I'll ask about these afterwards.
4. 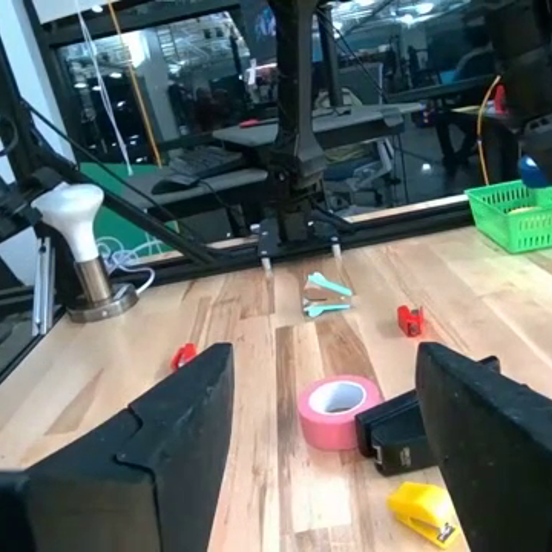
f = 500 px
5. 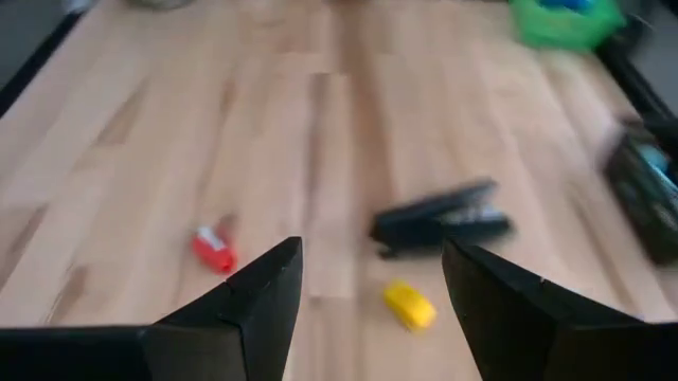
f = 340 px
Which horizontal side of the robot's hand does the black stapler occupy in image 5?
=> Right.
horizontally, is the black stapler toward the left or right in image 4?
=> Right.
